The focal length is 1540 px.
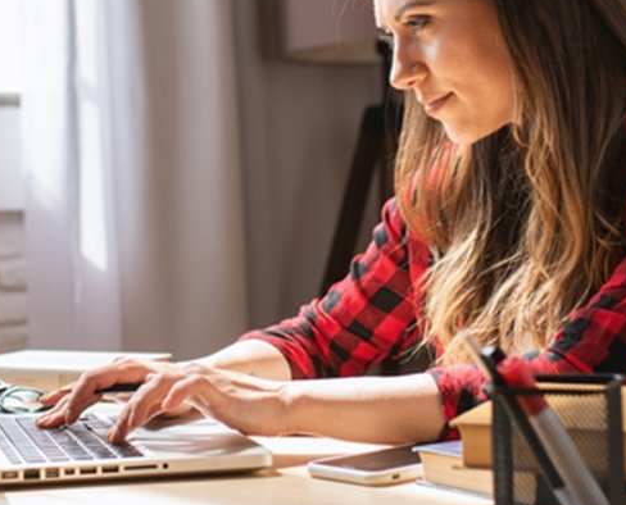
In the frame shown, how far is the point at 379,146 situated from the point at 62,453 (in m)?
2.13

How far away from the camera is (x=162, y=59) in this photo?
2.94 metres

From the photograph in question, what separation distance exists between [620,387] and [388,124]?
6.01ft

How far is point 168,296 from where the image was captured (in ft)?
9.72

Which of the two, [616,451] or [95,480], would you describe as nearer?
[616,451]

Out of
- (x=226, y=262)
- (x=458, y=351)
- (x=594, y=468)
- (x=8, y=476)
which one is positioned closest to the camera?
(x=594, y=468)

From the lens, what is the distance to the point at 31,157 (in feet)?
9.24

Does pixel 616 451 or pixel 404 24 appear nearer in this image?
pixel 616 451

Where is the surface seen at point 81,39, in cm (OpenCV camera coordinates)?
(-43, -40, 284)

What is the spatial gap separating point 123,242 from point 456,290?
1.40 meters

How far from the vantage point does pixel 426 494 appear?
1036 mm

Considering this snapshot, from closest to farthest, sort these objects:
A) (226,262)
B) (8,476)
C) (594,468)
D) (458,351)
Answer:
(594,468) → (8,476) → (458,351) → (226,262)

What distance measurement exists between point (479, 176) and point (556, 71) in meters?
0.18

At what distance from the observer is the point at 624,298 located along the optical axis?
128 centimetres

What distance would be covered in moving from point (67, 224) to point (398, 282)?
1232 millimetres

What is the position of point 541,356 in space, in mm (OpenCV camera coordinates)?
(185, 84, 1249)

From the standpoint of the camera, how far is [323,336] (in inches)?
68.1

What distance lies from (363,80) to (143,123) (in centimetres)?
75

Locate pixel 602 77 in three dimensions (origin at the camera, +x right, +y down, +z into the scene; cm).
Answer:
(28, -17, 149)

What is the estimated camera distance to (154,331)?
291cm

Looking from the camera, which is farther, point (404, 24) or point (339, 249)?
point (339, 249)

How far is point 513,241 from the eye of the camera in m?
1.59

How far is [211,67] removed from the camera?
2.97 m
